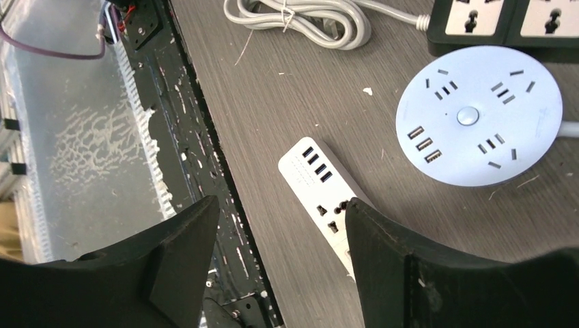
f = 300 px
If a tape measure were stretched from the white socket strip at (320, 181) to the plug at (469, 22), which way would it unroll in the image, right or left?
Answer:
right
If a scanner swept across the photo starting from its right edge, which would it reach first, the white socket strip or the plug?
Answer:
the plug
